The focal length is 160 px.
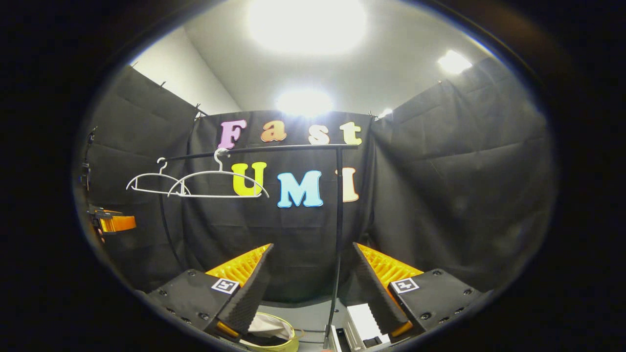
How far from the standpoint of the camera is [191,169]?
1041 mm

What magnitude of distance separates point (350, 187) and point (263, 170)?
692mm

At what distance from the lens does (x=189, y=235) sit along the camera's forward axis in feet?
3.07

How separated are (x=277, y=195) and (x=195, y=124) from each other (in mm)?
1200

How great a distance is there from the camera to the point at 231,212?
3.492 feet

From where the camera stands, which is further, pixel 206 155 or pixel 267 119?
pixel 267 119

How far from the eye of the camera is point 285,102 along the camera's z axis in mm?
2601

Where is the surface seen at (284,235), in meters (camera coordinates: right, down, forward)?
(-0.217, 0.473, 1.085)

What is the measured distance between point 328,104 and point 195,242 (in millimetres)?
3041

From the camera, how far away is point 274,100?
8.303 feet

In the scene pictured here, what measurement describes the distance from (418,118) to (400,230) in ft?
2.71

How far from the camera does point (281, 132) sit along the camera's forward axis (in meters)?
1.28

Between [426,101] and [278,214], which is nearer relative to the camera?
[426,101]

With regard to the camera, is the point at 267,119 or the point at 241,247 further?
the point at 267,119

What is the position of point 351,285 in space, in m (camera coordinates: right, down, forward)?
(0.330, 1.047, 1.053)

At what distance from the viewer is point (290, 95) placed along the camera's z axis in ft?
7.83

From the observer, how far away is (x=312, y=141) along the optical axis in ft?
4.16

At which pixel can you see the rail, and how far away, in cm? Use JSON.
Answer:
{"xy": [263, 148], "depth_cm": 47.1}
